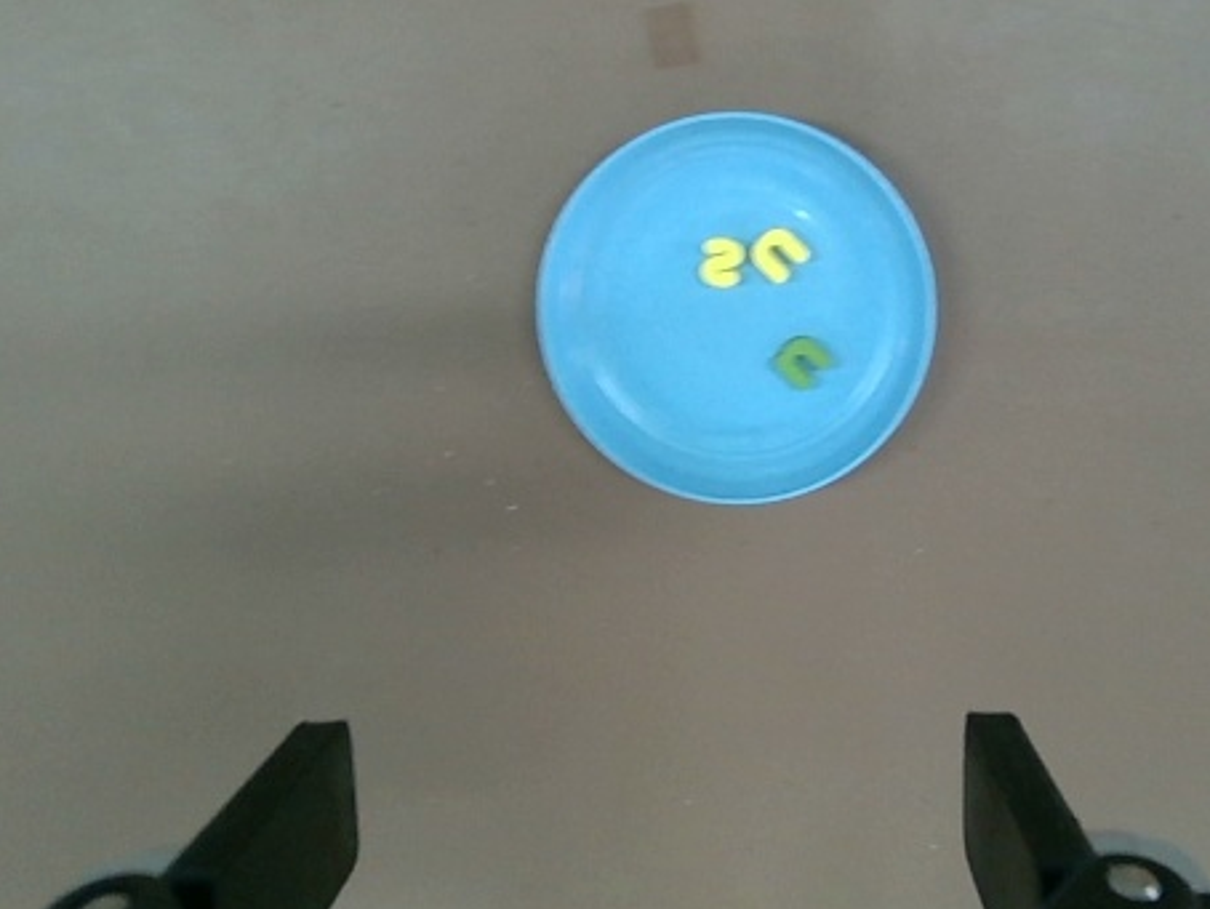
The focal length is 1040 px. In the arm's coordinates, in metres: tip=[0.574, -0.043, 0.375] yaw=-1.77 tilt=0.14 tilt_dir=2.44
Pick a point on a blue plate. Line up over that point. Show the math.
Blue plate: at (736, 278)
Spot straight below the gripper: (757, 319)
Error right in the image ≈ -0.009 m
Error up in the image ≈ 0.022 m
Image right, in the arm's axes = (cos(yaw), sin(yaw)) = (cos(-1.77), sin(-1.77)) = (-0.198, -0.980)
Image up, in the arm's axes = (-sin(yaw), cos(yaw)) = (0.980, -0.198)
Move = error right × image right + error up × image up = -0.009 × (-0.198, -0.980) + 0.022 × (0.980, -0.198) = (0.023, 0.004) m
Goal = tip + move = (0.574, -0.043) + (0.023, 0.004) = (0.597, -0.039) m
Distance to move = √(0.023² + 0.004²) = 0.023 m
Already lined up (within 0.02 m)? 0.023 ≥ 0.02, so no
